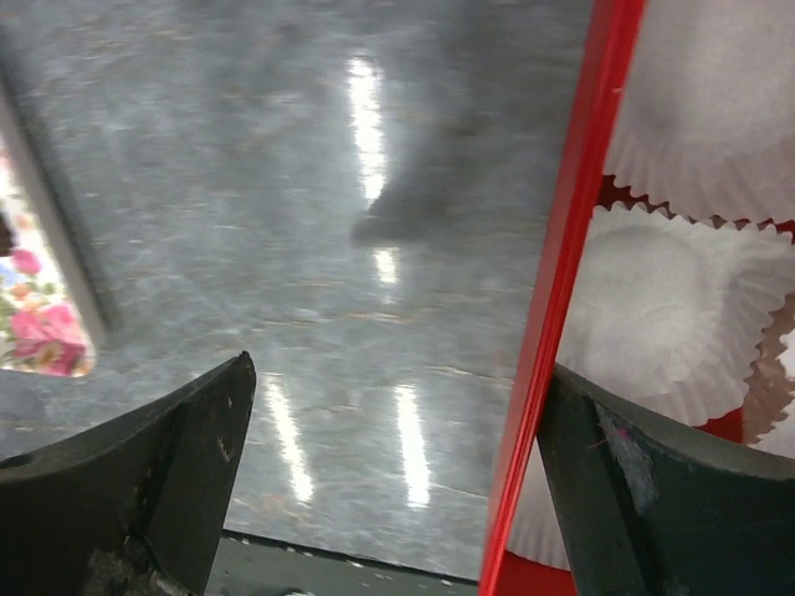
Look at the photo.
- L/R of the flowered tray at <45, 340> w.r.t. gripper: Left.
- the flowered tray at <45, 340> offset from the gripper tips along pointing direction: 0.07 m.
